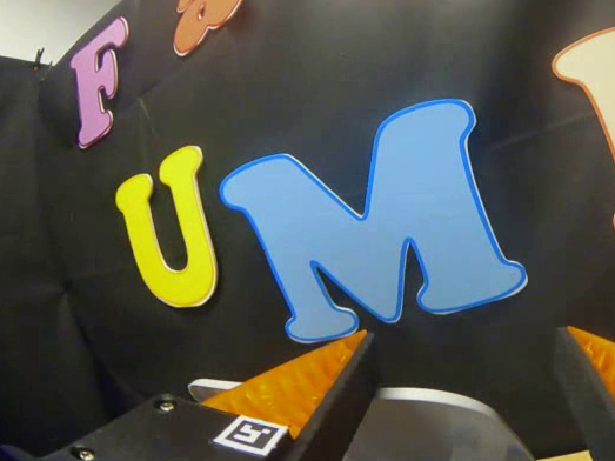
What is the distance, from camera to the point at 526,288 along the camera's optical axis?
17.90 inches

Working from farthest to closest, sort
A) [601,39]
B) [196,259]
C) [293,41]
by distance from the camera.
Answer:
[196,259] → [293,41] → [601,39]

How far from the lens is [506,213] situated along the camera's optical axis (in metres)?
0.449

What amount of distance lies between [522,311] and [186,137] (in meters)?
0.682

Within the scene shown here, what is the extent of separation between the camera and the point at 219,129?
66.7cm

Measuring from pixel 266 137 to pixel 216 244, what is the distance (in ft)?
0.776

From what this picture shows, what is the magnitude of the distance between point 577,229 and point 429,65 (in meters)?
0.342

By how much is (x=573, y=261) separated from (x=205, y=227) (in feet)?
2.037

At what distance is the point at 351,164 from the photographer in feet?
1.791

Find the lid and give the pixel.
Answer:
(436, 442)

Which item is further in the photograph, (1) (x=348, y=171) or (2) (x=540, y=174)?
(1) (x=348, y=171)

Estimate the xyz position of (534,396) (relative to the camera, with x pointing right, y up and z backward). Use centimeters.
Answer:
(32.2, -32.5, -48.2)

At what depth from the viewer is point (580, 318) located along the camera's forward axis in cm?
43.0

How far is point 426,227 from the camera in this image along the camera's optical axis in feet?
1.631

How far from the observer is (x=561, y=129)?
40.0 centimetres

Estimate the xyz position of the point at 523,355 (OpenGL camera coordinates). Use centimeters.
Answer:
(29.7, -22.7, -47.5)

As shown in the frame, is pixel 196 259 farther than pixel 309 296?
Yes

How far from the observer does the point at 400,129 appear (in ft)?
1.612
